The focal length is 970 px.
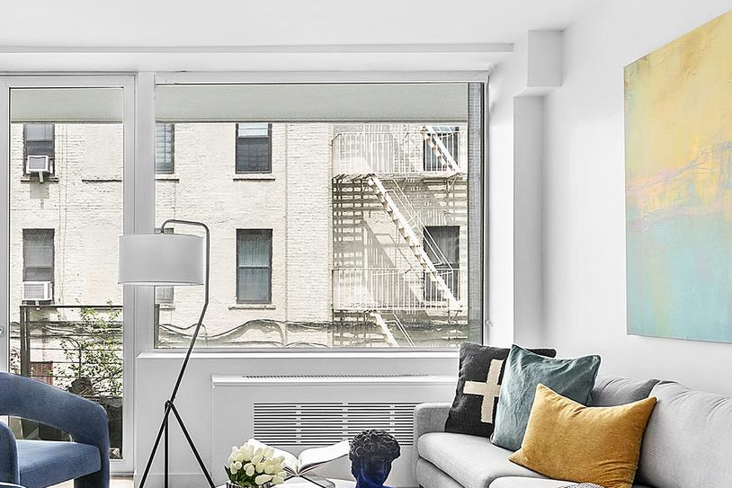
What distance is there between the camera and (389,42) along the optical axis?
541 cm

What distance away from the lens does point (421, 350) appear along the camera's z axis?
19.3ft

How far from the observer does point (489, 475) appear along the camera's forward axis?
4013 mm

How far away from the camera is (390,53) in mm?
5483

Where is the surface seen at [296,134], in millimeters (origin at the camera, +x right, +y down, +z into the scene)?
(-434, -651, 5846)

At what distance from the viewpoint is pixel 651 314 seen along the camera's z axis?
431 centimetres

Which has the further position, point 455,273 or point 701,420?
point 455,273

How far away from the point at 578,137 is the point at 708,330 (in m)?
1.53

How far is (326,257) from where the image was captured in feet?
19.1

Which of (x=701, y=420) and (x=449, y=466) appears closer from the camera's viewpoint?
(x=701, y=420)

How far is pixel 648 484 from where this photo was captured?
3.82m

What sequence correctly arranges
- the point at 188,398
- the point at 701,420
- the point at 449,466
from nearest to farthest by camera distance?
the point at 701,420 → the point at 449,466 → the point at 188,398

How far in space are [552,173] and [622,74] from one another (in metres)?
0.93

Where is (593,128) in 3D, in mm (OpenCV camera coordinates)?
(1057, -548, 4974)

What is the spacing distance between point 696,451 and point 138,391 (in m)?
3.06

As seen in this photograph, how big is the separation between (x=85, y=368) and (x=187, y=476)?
900 mm

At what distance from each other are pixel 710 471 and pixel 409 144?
306 cm

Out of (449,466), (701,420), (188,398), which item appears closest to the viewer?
(701,420)

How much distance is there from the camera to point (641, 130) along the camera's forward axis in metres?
4.42

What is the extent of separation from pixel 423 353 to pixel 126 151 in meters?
2.13

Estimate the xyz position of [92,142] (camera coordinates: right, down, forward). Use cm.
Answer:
(-164, -61, 565)

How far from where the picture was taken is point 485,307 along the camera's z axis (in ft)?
19.7
